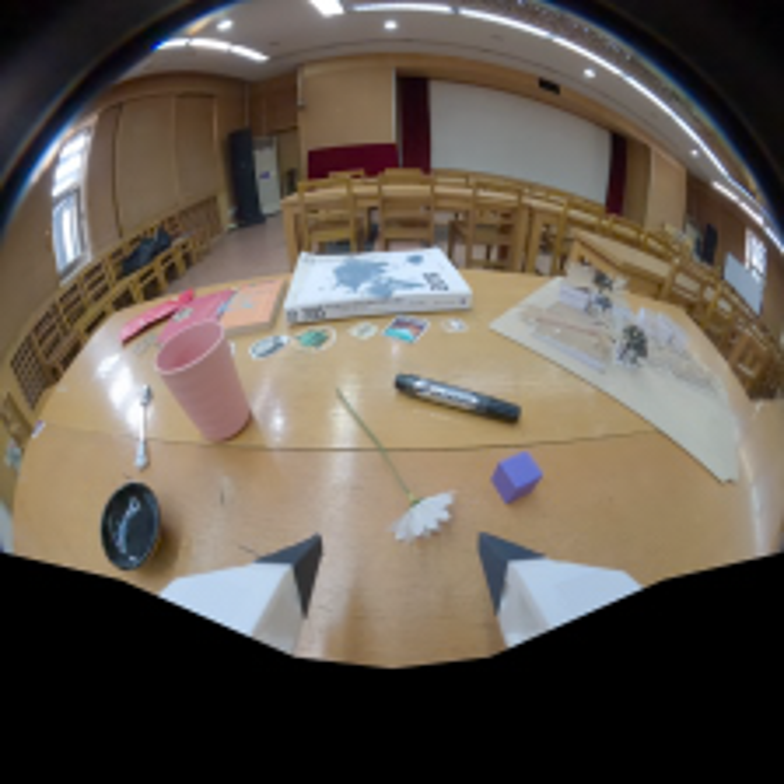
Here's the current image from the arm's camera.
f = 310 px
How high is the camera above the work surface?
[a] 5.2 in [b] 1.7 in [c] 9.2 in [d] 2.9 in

[c]

